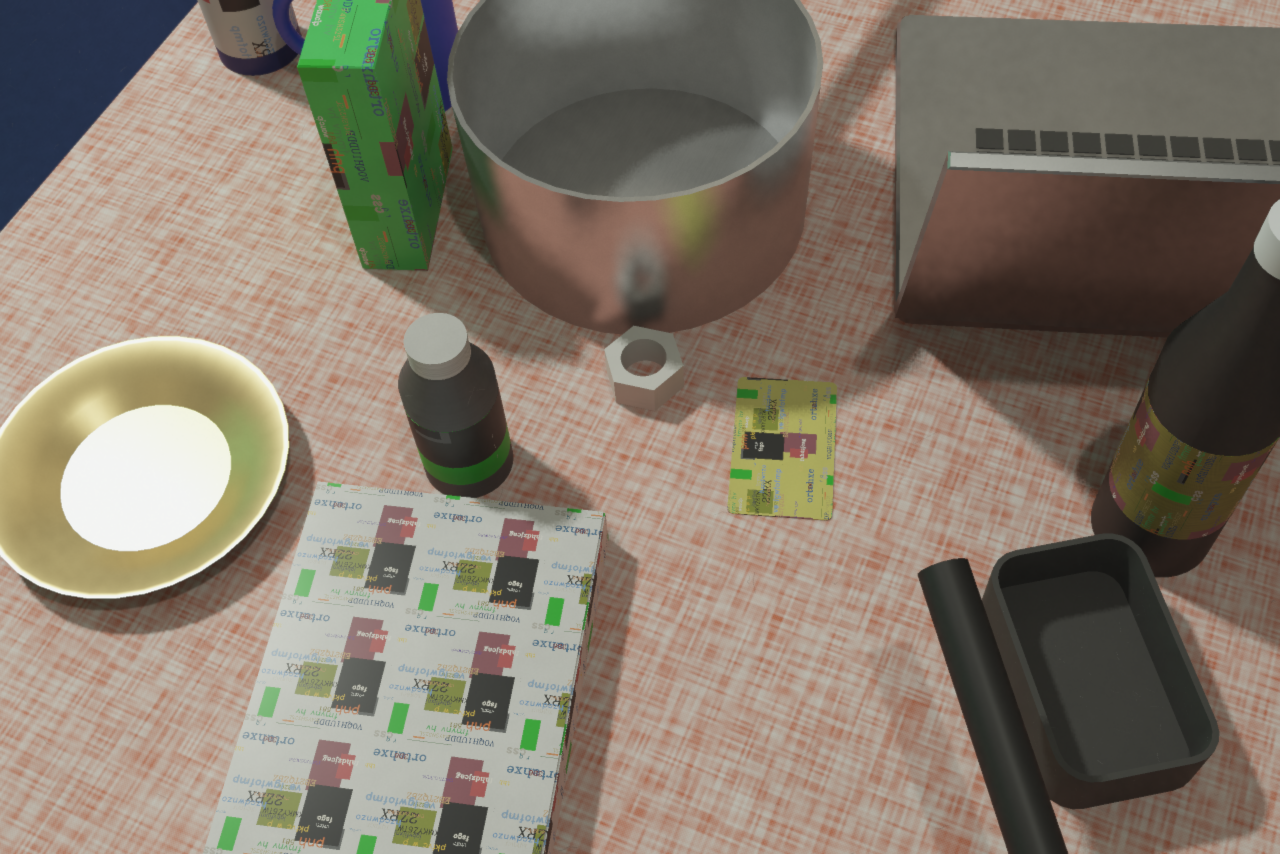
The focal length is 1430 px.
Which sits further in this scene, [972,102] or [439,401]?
[972,102]

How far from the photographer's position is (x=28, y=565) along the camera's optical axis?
2.364ft

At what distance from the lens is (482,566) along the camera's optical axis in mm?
700

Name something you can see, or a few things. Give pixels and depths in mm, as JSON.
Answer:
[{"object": "plate", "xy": [138, 466], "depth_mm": 768}, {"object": "box", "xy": [379, 124], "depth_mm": 737}]

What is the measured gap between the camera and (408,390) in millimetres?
689

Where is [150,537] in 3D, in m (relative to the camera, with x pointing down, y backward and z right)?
(0.057, -0.744, -0.254)

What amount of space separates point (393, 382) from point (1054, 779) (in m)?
0.40

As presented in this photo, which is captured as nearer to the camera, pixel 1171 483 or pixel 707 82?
pixel 1171 483

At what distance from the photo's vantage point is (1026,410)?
0.77m

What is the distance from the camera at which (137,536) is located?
2.442 feet

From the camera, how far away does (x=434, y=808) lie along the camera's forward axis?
0.64 meters

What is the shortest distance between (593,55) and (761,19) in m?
0.11

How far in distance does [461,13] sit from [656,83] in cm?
15.3

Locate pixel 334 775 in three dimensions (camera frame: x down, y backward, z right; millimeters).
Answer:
(157, -646, -138)

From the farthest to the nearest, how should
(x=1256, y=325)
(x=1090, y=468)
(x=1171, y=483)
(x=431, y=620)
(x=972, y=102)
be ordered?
(x=972, y=102) > (x=1090, y=468) > (x=431, y=620) > (x=1171, y=483) > (x=1256, y=325)

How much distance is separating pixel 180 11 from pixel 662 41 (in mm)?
1419

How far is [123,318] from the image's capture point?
2.717ft

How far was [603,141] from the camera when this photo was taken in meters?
0.88
